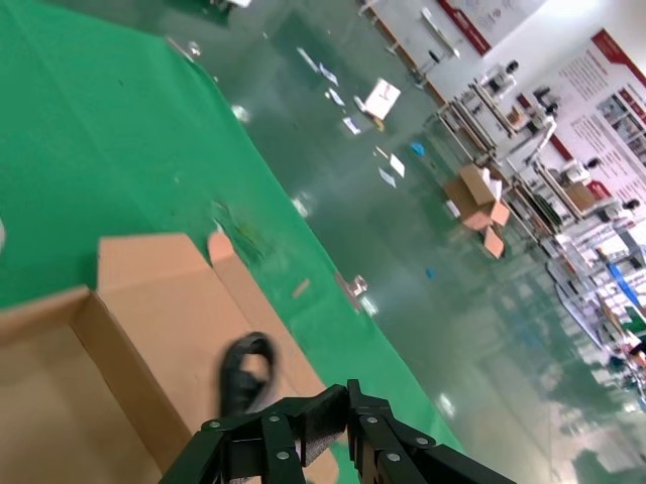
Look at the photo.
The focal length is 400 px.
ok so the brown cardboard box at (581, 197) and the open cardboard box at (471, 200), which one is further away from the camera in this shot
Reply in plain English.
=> The brown cardboard box is further away.
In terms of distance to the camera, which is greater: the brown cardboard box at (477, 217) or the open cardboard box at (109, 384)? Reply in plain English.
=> Farther: the brown cardboard box
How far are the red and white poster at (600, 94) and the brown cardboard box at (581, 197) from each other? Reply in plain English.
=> 164.0 cm or so.
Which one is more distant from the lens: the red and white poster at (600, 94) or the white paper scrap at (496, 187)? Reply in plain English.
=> It's the red and white poster.
